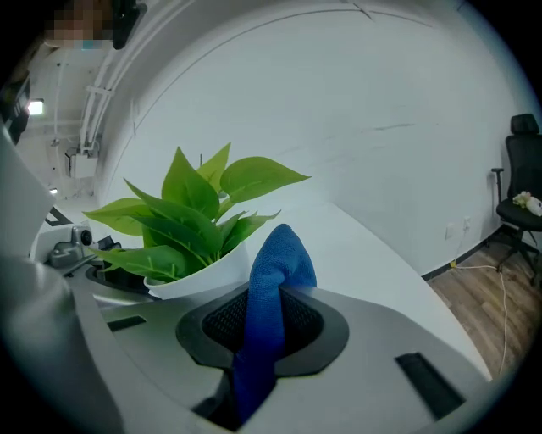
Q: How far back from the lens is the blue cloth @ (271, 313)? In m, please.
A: 0.080
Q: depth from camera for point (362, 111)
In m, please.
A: 0.429
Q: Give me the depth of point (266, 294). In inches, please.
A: 3.3
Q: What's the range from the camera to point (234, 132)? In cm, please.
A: 64.1
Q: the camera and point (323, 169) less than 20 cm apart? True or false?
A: false
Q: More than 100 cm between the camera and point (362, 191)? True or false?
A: false
